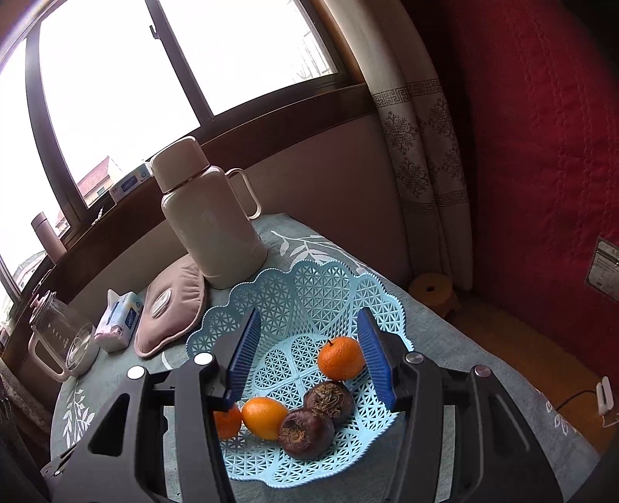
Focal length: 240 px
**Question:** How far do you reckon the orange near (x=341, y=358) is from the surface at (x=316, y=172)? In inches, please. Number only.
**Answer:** 23.9

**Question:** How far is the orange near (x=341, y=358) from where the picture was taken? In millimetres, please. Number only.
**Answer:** 172

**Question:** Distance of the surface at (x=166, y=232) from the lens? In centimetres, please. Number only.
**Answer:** 54.0

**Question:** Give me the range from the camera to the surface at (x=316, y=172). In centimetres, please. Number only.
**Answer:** 68.6

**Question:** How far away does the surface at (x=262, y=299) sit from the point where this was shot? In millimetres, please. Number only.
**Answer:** 262

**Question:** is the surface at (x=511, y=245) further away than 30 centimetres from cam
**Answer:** yes

